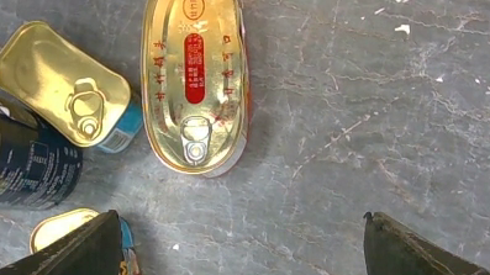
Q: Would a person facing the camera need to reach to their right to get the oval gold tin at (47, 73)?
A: yes
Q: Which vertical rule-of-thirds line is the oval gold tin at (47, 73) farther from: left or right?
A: right
